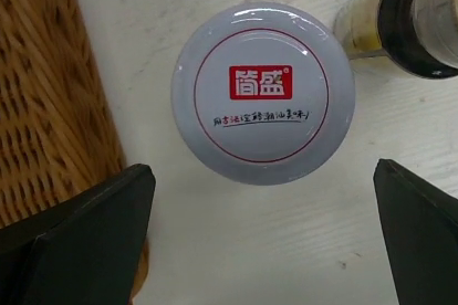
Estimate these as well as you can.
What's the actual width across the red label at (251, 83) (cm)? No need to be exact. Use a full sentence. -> The real width of the red label at (251, 83) is roughly 1 cm.
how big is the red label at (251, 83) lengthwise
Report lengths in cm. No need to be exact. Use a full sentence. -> The longest measurement of the red label at (251, 83) is around 2 cm.
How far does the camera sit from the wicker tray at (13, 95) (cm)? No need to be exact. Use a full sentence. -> The distance between the camera and the wicker tray at (13, 95) comes out to 23 cm.
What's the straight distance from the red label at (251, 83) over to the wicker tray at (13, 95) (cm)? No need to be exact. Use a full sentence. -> Going straight from the red label at (251, 83) to the wicker tray at (13, 95) covers 16 cm.
